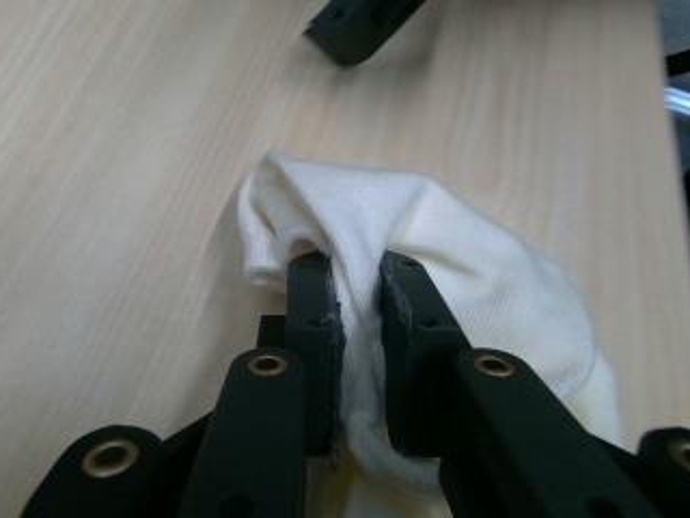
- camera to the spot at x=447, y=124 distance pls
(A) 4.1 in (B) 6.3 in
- B
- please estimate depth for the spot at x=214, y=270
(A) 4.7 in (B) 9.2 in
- A
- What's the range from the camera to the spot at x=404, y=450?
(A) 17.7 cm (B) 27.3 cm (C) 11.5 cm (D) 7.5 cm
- D
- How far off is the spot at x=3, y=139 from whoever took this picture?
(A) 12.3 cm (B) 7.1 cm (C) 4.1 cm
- A
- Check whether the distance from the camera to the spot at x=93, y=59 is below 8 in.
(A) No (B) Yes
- B
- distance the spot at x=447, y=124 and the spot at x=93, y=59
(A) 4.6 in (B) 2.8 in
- A
